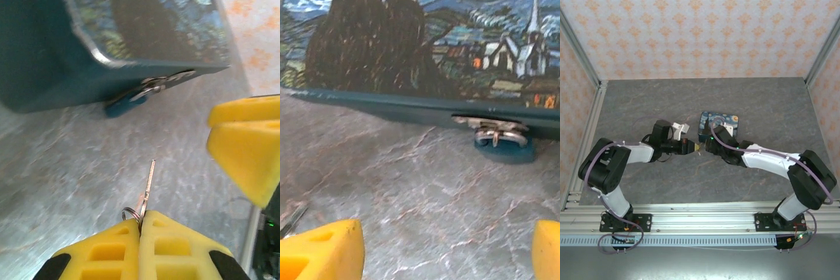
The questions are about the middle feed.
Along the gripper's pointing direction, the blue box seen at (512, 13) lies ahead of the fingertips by 3.2cm.
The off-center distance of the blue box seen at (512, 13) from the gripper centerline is 1.9cm right.
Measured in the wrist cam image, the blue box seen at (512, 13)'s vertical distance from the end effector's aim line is 5.6cm up.
